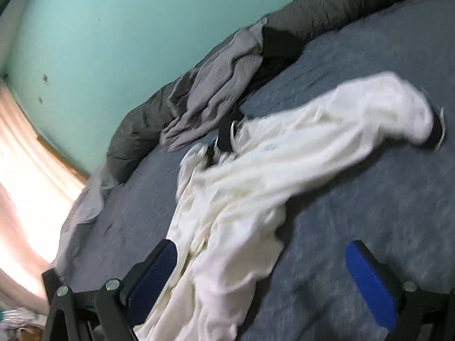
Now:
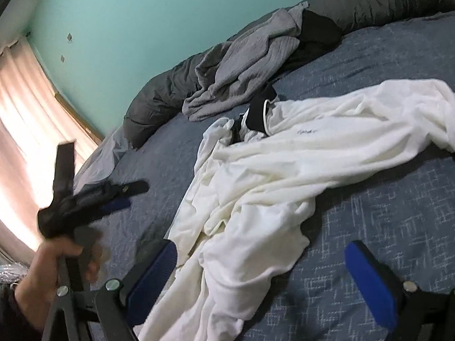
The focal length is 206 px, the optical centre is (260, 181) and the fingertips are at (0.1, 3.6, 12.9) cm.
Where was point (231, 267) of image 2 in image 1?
[215, 277]
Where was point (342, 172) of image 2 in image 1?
[304, 178]
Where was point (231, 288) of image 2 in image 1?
[219, 296]
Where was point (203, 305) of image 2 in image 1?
[198, 317]
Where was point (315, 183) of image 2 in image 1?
[281, 193]
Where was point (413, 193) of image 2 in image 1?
[375, 185]
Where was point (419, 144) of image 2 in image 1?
[372, 139]
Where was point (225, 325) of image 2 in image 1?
[220, 332]
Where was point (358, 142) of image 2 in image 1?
[316, 148]
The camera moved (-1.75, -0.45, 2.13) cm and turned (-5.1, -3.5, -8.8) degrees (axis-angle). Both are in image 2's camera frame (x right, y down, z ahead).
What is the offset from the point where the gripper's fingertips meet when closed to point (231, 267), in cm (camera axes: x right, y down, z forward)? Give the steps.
Same point in image 1: (215, 277)
Lens distortion: too large to triangulate
Estimated depth ≈ 15.4 cm
Right of the camera ≈ -2.4 cm
Down from the camera ≈ 6.9 cm
From the fingertips = (right, down, depth) − fingertips = (-2.4, 6.9, 15.4) − (0.1, 3.6, 12.9) = (-2.5, 3.3, 2.5) cm
Would closing now pinch that exact spot? no
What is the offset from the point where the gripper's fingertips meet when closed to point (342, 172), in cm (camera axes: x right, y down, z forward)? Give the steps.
Same point in image 1: (304, 178)
Lens distortion: too large to triangulate
Estimated depth ≈ 17.7 cm
Right of the camera ≈ 7.5 cm
Down from the camera ≈ -0.8 cm
From the fingertips = (right, down, depth) − fingertips = (7.5, -0.8, 17.7) − (0.1, 3.6, 12.9) = (7.4, -4.4, 4.8) cm
Would closing now pinch that exact spot? no
